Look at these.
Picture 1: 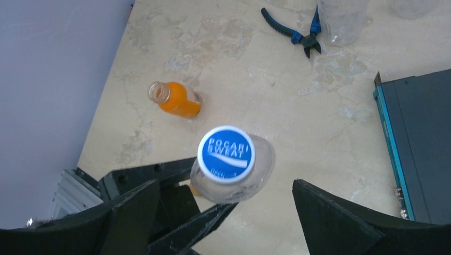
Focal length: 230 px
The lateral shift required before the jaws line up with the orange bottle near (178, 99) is 9.1 centimeters to the left.
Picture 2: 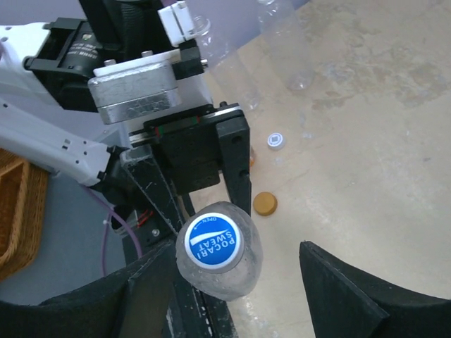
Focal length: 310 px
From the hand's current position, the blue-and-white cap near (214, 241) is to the left.
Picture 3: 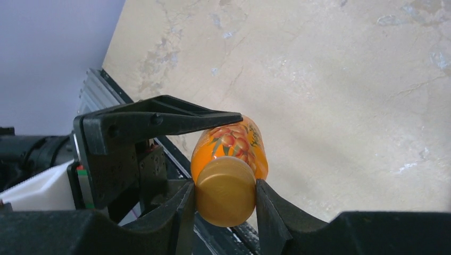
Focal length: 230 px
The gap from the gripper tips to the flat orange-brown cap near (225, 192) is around 1.1 centimeters.
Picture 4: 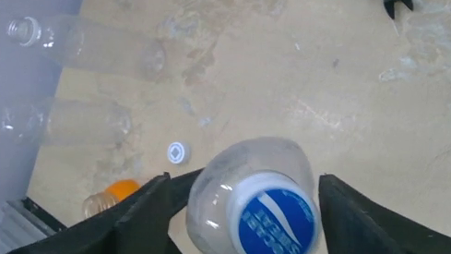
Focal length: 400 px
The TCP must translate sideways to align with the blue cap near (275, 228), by 1.0 centimeters to the right.
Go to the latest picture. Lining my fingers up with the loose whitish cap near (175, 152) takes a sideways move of 9.9 centimeters to the left.
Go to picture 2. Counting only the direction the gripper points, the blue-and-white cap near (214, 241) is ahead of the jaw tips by 0.8 centimeters.
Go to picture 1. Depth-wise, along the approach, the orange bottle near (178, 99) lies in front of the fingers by 28.1 centimeters.
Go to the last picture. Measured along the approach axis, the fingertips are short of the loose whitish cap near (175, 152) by 26.8 centimeters.
